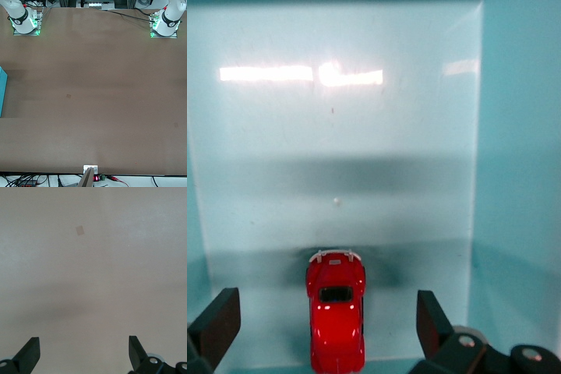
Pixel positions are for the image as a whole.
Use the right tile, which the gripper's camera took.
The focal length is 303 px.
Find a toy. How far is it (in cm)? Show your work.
Position in the image: (335, 319)
Edges: (310, 311), (362, 311)
Apparent size = 362 - 310 = 52 px
True size ≈ 3.6 cm
Distance from the camera = focal length * true size / apparent size = 303 * 3.6 / 52 = 21.0 cm
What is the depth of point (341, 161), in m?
0.231
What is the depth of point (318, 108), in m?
0.222
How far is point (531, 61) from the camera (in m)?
0.171
